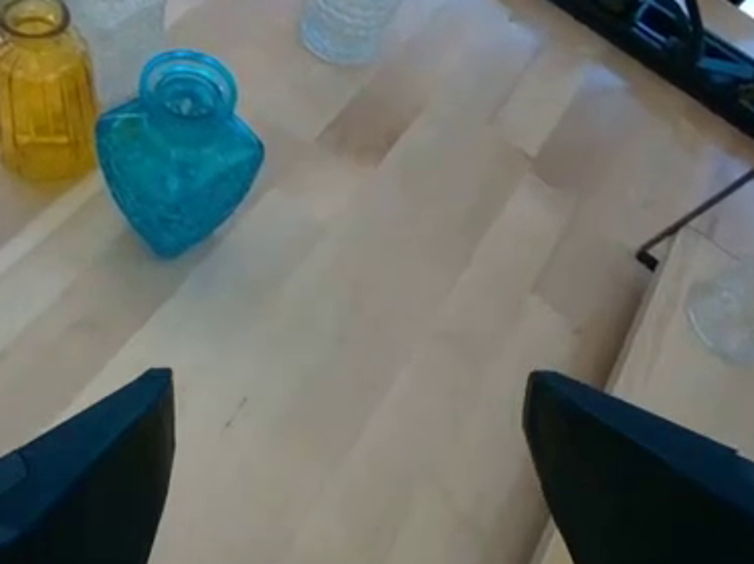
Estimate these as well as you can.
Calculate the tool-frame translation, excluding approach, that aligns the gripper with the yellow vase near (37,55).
It's 14.2 cm left and 5.0 cm up.
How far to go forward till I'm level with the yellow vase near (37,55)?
Around 26.2 cm to go.
